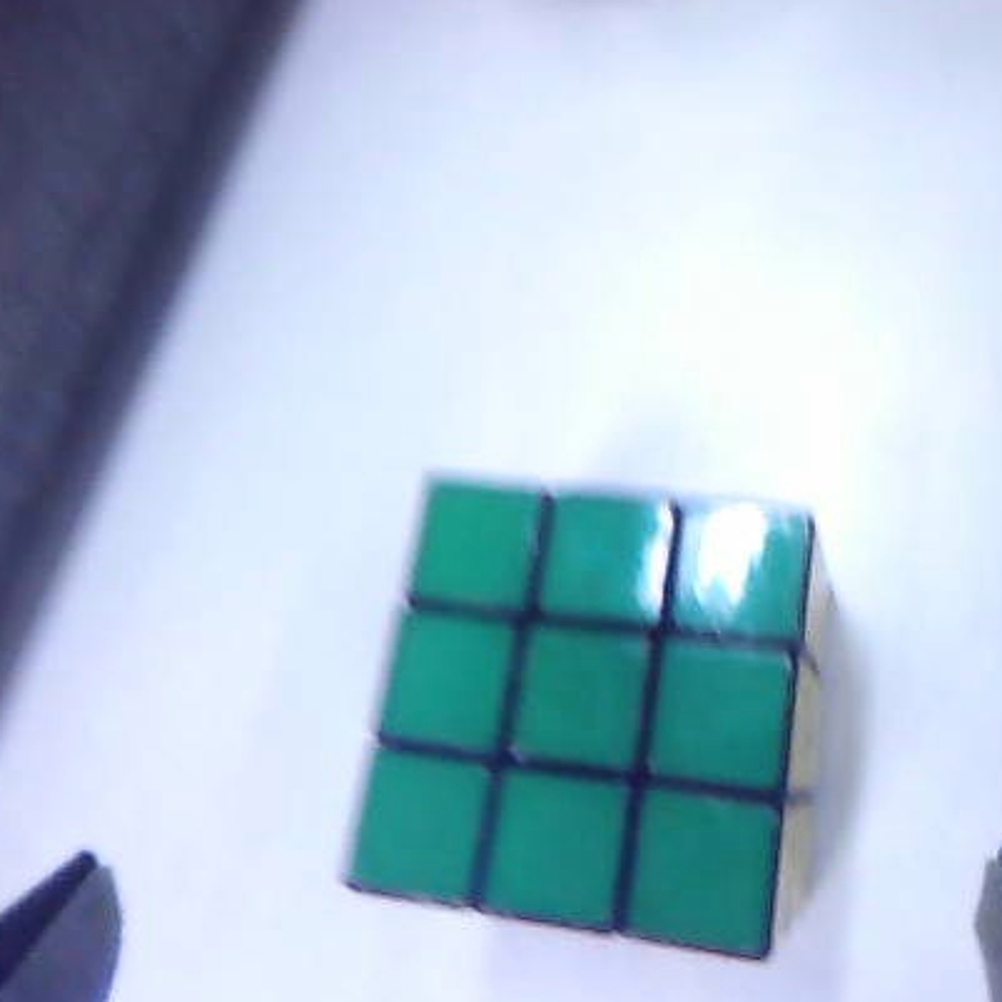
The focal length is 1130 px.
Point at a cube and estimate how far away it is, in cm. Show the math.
Location: (599, 736)
Edges: (568, 926), (642, 497)
Apparent size = √((642 - 568)² + (926 - 497)²) = 435 px
True size ≈ 5.6 cm
Depth = focal length · true size / apparent size = 1130 · 5.6 / 435 = 14.5 cm
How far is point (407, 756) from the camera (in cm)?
15.3
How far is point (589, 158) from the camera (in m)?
0.246
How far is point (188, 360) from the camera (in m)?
0.249
